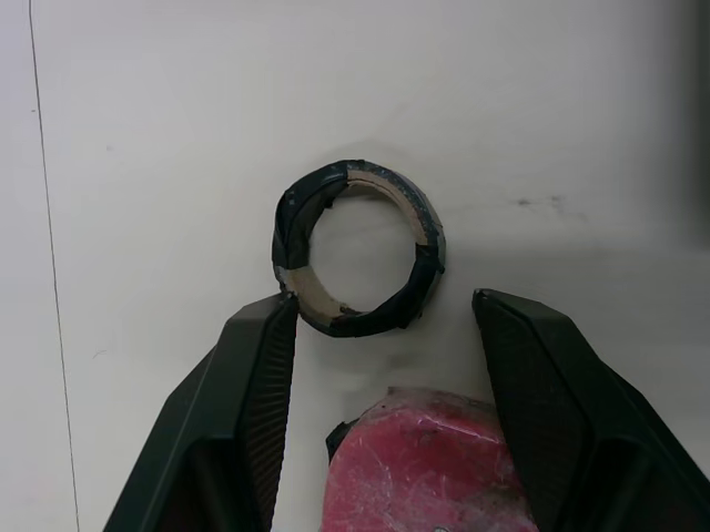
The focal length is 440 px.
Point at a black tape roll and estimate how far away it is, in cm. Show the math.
Pixel: (302, 204)
Opposite edges: (358, 161), (358, 336)
Apparent span = 336 - 161 = 175 px
Real span ≈ 4.2 cm
Depth = focal length × real span / apparent span = 440 × 4.2 / 175 = 10.6 cm
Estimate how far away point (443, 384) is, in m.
0.11
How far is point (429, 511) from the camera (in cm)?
8.7
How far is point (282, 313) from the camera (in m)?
0.09
